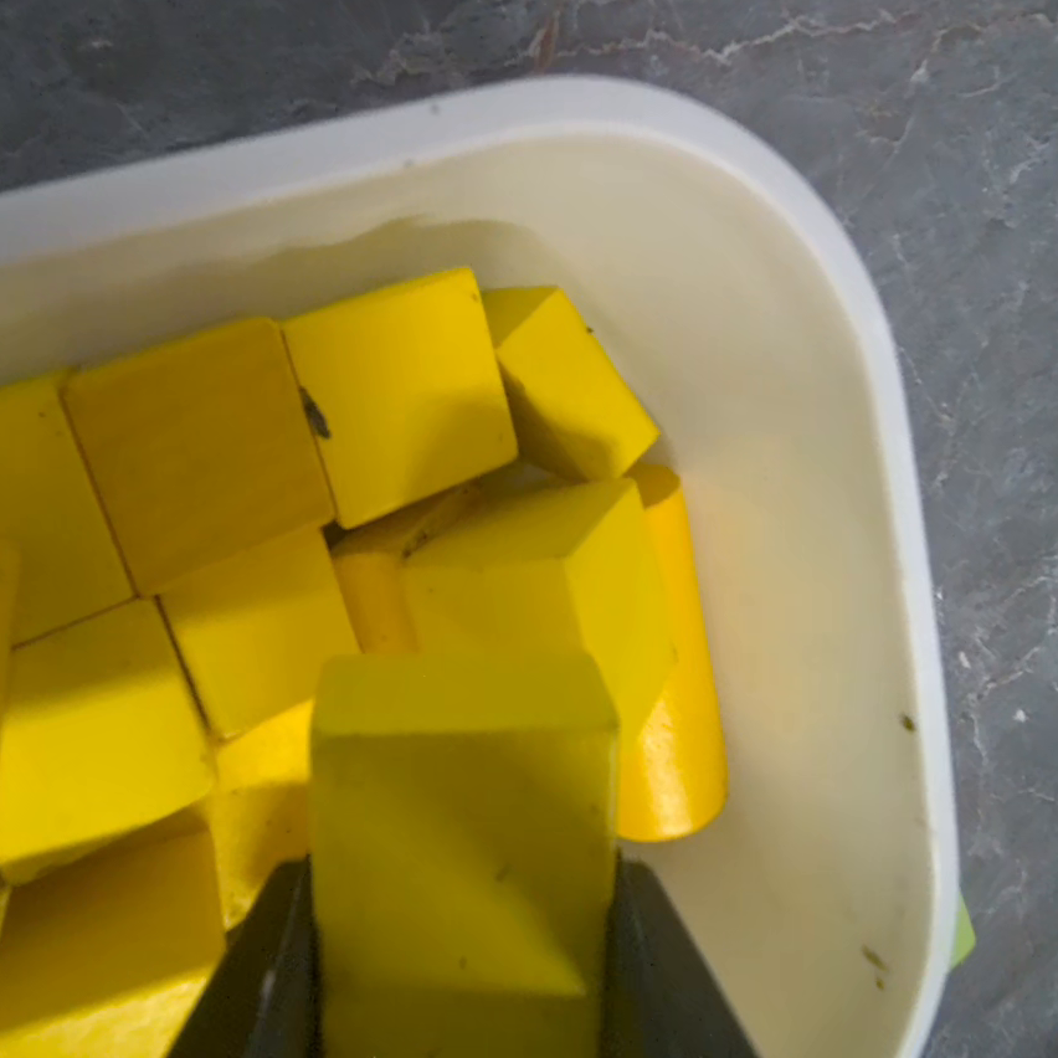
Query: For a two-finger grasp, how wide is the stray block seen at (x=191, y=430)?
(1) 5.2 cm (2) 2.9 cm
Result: 2
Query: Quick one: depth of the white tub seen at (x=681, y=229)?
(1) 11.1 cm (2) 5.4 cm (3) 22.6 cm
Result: 1
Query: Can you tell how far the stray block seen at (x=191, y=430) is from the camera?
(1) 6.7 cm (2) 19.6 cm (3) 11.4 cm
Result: 3
